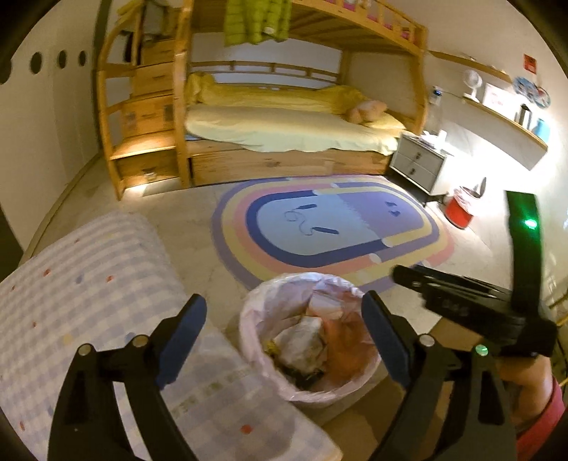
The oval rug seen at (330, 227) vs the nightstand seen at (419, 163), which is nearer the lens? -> oval rug
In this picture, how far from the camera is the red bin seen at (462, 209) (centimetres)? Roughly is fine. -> 119
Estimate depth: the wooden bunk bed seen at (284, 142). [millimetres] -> 1189
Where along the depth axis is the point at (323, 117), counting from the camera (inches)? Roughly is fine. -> 64
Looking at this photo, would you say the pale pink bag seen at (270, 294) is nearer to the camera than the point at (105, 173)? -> yes
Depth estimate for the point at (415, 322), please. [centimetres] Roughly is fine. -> 68
